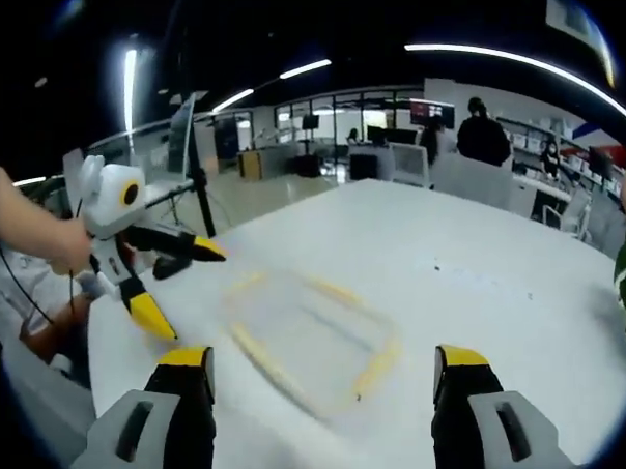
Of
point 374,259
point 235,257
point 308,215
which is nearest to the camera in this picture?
point 374,259

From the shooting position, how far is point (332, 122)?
481.9 cm

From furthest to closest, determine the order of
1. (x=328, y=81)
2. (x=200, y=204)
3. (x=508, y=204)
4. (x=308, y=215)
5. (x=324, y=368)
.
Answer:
1. (x=328, y=81)
2. (x=508, y=204)
3. (x=200, y=204)
4. (x=308, y=215)
5. (x=324, y=368)

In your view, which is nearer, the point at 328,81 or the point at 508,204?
the point at 508,204

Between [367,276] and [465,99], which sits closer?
[367,276]

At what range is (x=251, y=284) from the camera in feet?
1.188

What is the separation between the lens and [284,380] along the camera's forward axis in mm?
200

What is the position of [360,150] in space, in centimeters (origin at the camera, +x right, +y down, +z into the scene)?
(88.2, -160.4, 390.5)

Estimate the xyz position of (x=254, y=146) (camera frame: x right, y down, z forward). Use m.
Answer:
(-1.432, -2.154, 4.936)

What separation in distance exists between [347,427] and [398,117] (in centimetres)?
520.6

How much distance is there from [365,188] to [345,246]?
49.9 centimetres

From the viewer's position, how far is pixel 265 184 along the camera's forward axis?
4327 millimetres

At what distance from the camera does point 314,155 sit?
4602 mm

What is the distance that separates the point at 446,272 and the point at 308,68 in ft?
15.807

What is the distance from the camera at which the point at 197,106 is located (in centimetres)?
426.2

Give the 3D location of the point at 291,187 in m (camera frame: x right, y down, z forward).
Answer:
(-0.393, -0.861, 3.986)

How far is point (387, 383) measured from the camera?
186 mm

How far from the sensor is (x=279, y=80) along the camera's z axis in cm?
429.8

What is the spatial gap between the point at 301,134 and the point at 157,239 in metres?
5.204

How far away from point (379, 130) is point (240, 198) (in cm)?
299.0

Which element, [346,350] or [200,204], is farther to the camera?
[200,204]

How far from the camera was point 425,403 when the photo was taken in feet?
0.502

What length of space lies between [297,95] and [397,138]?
2.863m
